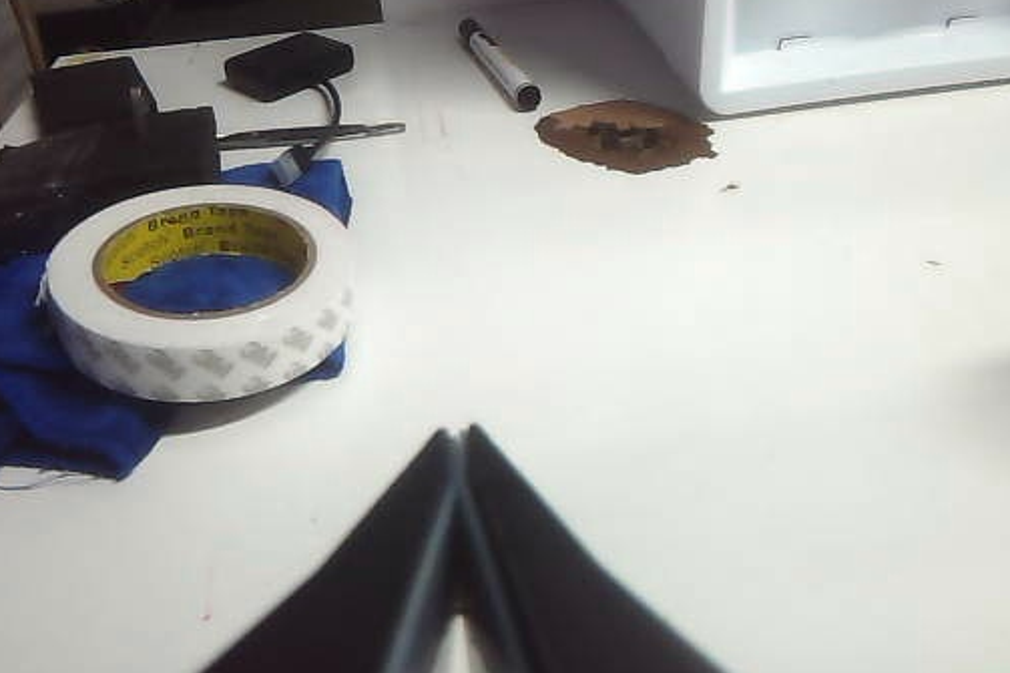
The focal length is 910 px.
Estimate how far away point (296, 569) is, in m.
0.279
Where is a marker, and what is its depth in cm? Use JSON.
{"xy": [521, 89], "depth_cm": 54.4}
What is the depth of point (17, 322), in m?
0.343
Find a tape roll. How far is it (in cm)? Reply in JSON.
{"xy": [181, 358], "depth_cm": 30.5}
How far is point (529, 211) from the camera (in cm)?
44.5
